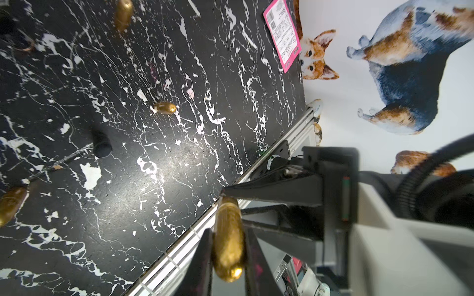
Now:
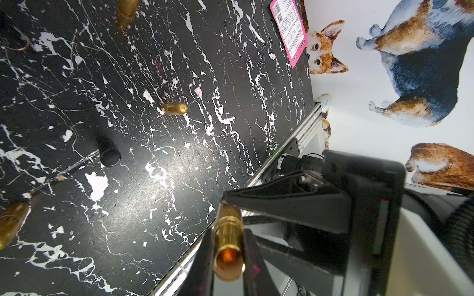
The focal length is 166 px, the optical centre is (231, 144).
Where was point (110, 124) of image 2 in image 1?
[105, 120]
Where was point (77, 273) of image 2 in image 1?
[69, 256]
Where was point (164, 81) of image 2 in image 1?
[157, 82]
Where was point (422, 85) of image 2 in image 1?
[405, 95]
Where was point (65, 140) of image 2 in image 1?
[62, 132]
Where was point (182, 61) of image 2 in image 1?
[175, 63]
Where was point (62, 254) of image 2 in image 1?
[56, 237]
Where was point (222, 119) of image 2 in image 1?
[213, 119]
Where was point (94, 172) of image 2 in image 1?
[88, 163]
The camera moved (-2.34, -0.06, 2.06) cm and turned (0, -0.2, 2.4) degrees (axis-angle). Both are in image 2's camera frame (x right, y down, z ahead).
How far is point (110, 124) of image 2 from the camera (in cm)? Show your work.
In image 1: (105, 120)
Lens distortion: small
With the camera's turn undone = (105, 120) rotated by (0, 0.2, -2.4) degrees = (105, 125)
Parallax in x = 105 - 110 = -5 px, too small to triangulate
Depth by eye ≈ 24.1 cm
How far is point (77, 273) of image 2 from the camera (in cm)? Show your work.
In image 1: (69, 256)
Lens distortion: small, but non-square pixels can throw off triangulation
Depth by eye ≈ 24.2 cm
